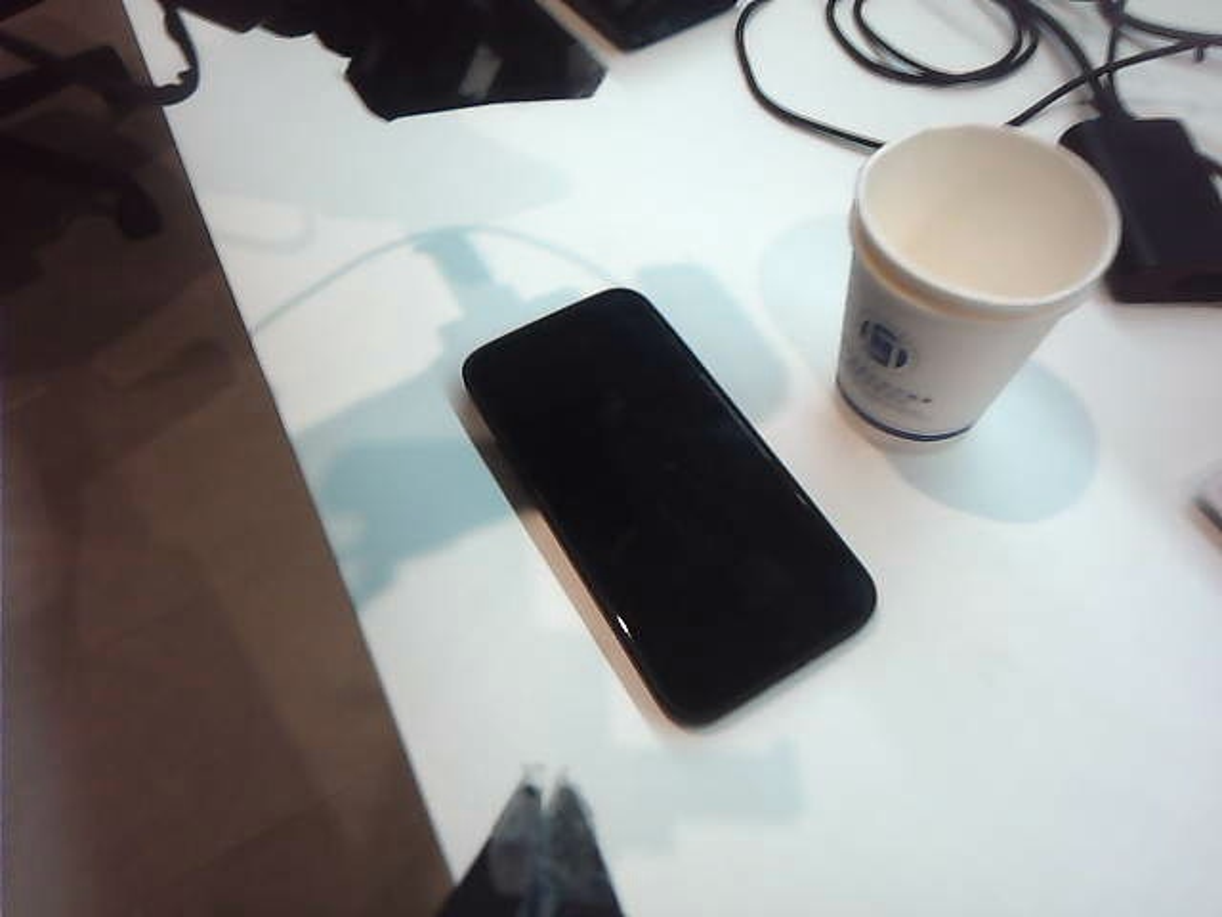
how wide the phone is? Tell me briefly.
That'd be about 88 millimetres.
